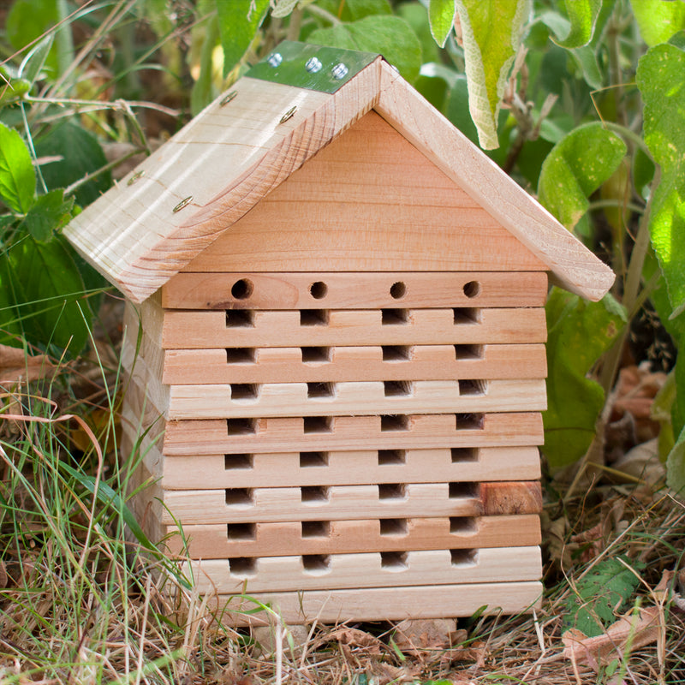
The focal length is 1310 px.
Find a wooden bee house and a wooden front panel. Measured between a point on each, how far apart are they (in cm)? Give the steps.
Wooden bee house: at (335, 347), depth: about 57.3 cm
Wooden front panel: at (357, 288), depth: about 56.9 cm
Difference in the image plane: about 2.7 cm
Depth difference = 57.3 - 56.9 = 0.4 cm
Total distance = sqrt(difference in the image plane^2 + depth difference^2) = sqrt(2.7^2 + 0.4^2) = 2.7 cm
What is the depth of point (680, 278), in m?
0.594
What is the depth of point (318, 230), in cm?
55.9
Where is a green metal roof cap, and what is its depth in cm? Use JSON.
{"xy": [310, 66], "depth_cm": 58.1}
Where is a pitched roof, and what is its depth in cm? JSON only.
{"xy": [278, 149], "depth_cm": 52.7}
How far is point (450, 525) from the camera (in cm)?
60.9
